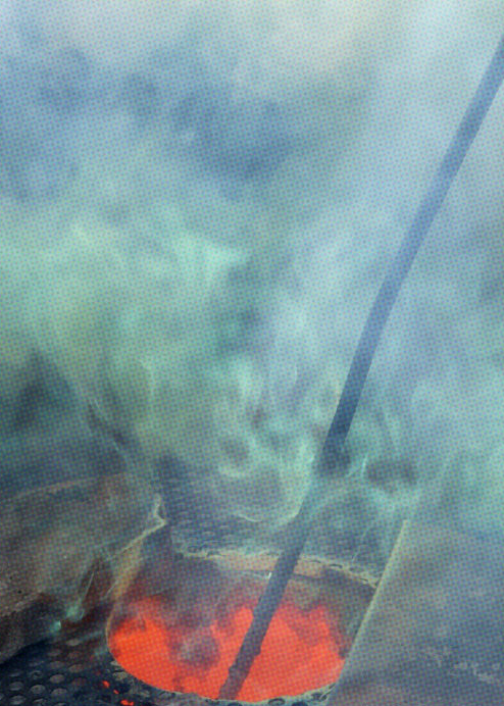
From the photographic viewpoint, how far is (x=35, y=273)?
312 cm

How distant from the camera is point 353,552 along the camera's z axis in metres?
2.70

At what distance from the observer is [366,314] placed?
3.31 metres

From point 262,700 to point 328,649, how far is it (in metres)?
0.24

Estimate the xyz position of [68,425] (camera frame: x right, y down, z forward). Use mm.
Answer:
(-614, 242, 3140)

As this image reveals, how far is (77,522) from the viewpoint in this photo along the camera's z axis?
8.55 ft

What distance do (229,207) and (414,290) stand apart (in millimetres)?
750

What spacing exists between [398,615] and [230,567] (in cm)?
58

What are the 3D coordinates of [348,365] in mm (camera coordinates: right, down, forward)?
(344, 44, 3283)

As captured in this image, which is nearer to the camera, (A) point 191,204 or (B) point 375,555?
(B) point 375,555

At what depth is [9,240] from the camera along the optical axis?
3.08 meters

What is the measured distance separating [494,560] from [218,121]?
1.75 metres

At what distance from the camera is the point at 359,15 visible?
9.94 ft

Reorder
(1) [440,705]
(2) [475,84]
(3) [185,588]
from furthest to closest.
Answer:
(2) [475,84] > (3) [185,588] > (1) [440,705]

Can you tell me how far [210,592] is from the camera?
253 cm

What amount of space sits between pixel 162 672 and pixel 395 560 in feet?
2.13

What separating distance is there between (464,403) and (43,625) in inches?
58.8

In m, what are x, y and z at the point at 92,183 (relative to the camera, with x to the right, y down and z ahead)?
(-0.55, -0.59, 3.16)

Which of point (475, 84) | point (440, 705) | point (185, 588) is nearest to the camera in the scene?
point (440, 705)

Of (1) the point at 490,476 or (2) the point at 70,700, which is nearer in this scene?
(2) the point at 70,700

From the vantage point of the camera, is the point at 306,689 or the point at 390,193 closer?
the point at 306,689

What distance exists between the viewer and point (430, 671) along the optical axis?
2036 mm

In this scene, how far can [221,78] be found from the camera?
3128 millimetres
